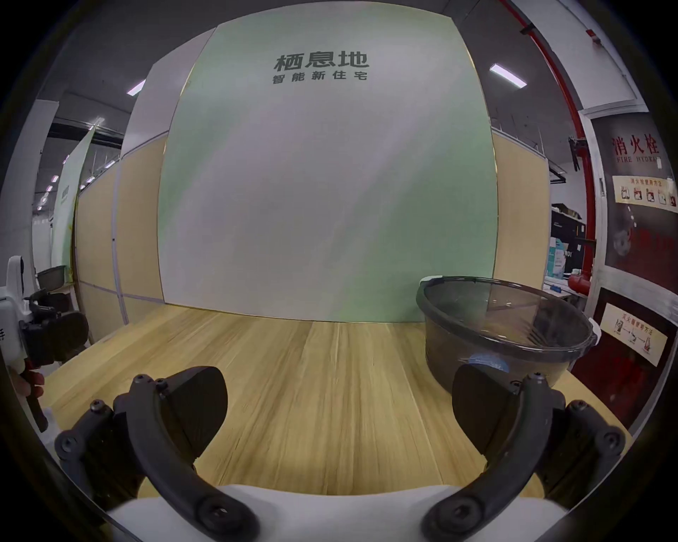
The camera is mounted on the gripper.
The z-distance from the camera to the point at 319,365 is 14.3 inches.
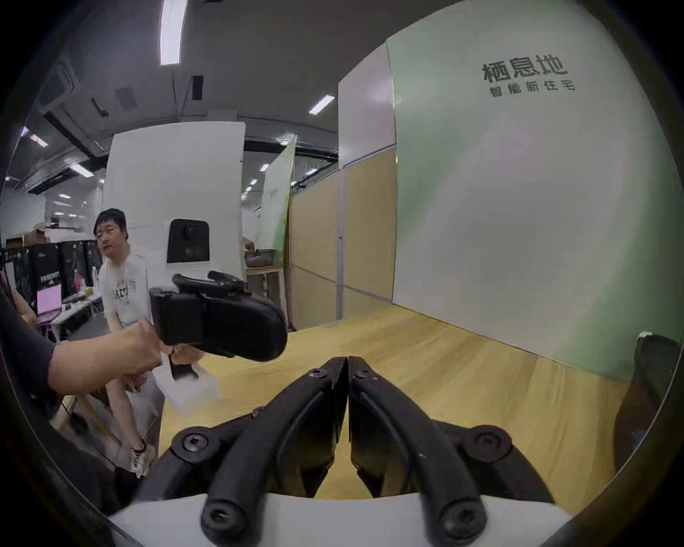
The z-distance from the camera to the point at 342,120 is 39.5 inches.
